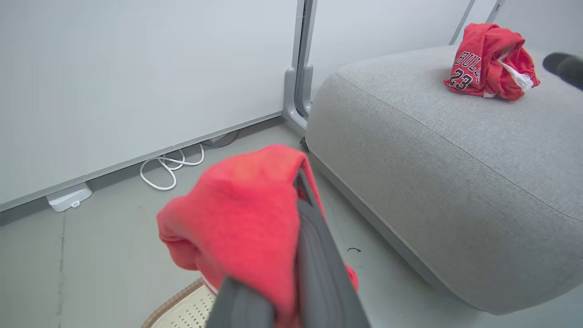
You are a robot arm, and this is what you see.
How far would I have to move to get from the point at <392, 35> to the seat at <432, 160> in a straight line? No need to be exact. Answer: About 80 cm.
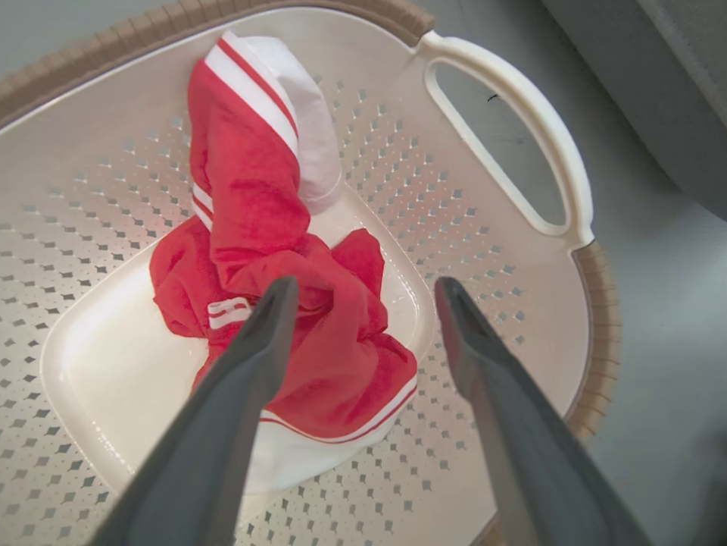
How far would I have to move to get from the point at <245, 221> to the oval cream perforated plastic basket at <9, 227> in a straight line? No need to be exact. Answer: About 11 cm.
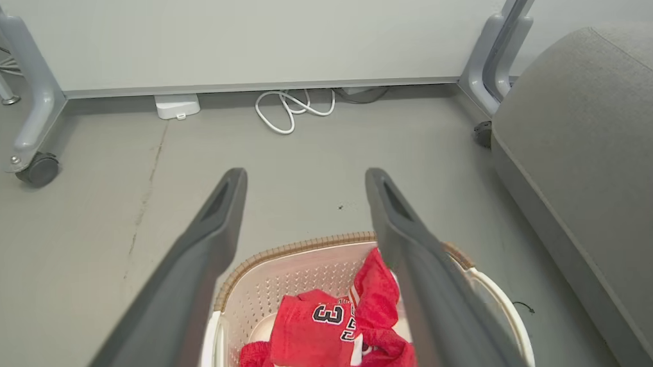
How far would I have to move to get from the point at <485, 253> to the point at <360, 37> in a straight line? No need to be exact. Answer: About 47 cm.
